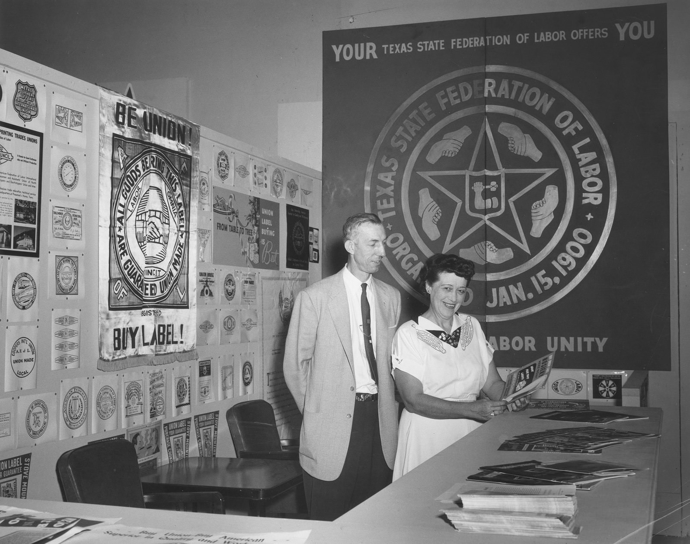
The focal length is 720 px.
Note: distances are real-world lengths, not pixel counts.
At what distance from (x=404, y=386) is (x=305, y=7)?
336cm

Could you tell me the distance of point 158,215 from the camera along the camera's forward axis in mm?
3293

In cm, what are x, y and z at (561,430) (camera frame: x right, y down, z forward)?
(81, 60, 270)

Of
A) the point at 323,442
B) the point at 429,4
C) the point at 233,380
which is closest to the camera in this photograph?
the point at 323,442

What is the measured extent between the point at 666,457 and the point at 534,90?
2.44m

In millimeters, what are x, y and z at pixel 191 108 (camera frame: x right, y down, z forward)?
(-1179, -1257, 5500)

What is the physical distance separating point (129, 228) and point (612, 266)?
2.71m

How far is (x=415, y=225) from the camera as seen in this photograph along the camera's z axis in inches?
176

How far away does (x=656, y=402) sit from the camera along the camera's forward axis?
4.62 metres

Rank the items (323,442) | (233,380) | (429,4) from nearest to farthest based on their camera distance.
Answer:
(323,442), (233,380), (429,4)

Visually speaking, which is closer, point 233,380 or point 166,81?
point 233,380

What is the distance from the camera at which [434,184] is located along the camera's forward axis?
14.6ft

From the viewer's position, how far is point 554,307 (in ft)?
13.9

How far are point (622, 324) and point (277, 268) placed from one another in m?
2.09

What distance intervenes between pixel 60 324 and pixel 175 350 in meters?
0.76

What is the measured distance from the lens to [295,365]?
3.23 metres

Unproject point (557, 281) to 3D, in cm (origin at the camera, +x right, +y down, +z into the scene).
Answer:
(126, 6, 425)

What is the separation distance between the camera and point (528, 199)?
4.31 meters

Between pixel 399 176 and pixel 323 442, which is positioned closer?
pixel 323 442

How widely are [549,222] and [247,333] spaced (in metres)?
1.90

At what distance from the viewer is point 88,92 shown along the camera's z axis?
2889mm

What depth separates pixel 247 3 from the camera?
537 centimetres

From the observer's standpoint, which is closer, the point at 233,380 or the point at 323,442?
the point at 323,442
